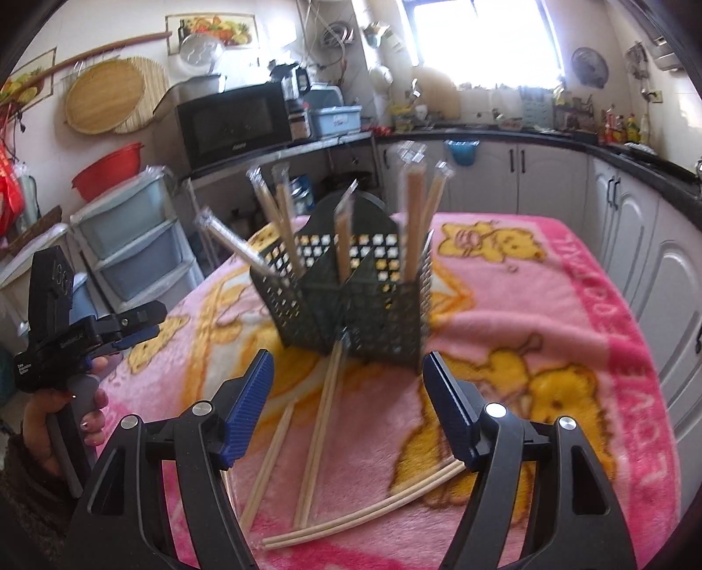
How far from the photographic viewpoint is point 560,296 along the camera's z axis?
0.292 metres

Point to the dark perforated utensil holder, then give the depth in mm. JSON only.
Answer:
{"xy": [351, 303], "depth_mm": 242}

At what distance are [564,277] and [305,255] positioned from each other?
1.277 ft

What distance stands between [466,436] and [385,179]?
170.6 cm

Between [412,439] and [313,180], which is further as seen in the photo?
[313,180]

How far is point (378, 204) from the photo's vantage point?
255 mm

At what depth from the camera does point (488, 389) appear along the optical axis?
0.719 feet

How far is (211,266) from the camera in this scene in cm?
85.8

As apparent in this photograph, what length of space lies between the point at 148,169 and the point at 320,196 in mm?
1022

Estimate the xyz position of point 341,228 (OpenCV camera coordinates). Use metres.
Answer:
(-0.005, -0.039, 0.174)

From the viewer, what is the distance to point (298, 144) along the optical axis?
1072 millimetres

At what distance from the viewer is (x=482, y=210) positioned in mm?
1362

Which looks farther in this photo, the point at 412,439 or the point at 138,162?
the point at 138,162

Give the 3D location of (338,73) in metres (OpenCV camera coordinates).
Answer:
(-0.067, -1.518, 1.459)

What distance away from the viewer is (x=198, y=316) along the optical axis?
16.97 inches

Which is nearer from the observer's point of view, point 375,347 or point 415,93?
point 375,347

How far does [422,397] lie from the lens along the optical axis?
23.2 centimetres

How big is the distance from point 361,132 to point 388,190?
0.421 metres

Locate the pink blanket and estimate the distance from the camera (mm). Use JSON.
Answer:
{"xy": [549, 307], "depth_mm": 283}
